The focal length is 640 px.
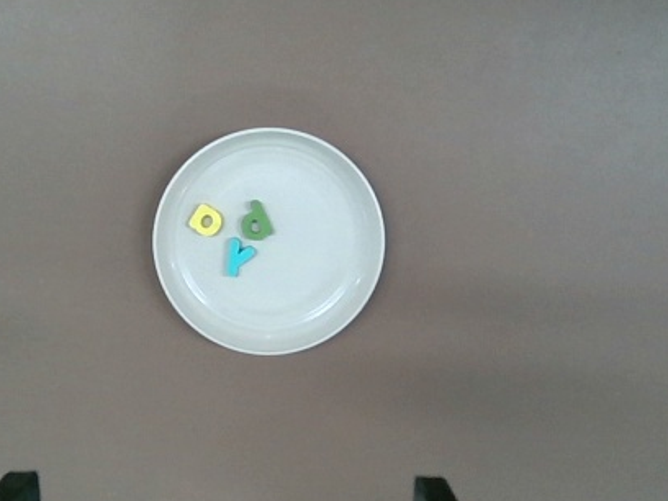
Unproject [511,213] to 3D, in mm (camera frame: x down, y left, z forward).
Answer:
(-33, -158, 586)

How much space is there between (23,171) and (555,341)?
509 mm

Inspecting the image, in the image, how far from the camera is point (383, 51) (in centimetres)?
54.5

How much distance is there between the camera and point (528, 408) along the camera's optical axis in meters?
0.63

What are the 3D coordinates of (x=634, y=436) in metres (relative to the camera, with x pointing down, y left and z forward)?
(0.183, -0.294, 0.646)

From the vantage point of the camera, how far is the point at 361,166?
1.842 feet

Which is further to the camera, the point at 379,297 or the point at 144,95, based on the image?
the point at 379,297

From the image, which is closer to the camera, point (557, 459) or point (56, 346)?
point (56, 346)

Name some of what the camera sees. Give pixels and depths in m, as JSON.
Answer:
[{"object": "beige plate", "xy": [311, 298], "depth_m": 0.575}]

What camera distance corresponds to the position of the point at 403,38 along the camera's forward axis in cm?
54.5

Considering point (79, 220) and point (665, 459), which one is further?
point (665, 459)

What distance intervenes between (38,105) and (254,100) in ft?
0.60

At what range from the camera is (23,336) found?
556 millimetres

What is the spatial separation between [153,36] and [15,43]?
0.377 ft

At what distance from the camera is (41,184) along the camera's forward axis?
0.53 meters

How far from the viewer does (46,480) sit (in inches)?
23.08

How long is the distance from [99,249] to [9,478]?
43.6cm

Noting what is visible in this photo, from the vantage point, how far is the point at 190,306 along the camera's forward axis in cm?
55.2
